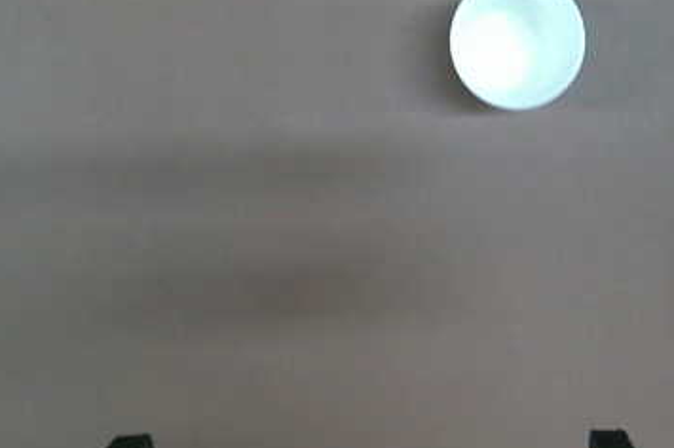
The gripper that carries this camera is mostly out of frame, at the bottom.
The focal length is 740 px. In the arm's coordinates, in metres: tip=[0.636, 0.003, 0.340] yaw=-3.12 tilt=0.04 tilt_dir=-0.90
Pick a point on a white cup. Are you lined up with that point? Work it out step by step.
White cup: at (519, 25)
Spot straight below the gripper: (413, 222)
Error right in the image ≈ 0.070 m
Error up in the image ≈ 0.131 m
Image right, in the arm's axes = (cos(yaw), sin(yaw)) = (cos(-3.12), sin(-3.12)) = (-1.000, -0.022)
Image up, in the arm's axes = (-sin(yaw), cos(yaw)) = (0.022, -1.000)
Move = error right × image right + error up × image up = 0.070 × (-1.000, -0.022) + 0.131 × (0.022, -1.000) = (-0.067, -0.133) m
Goal = tip + move = (0.636, 0.003) + (-0.067, -0.133) = (0.569, -0.130) m
Distance to move = √((-0.067)² + (-0.133)²) = 0.149 m
Lined up (within 0.02 m)? 0.149 ≥ 0.02, so no
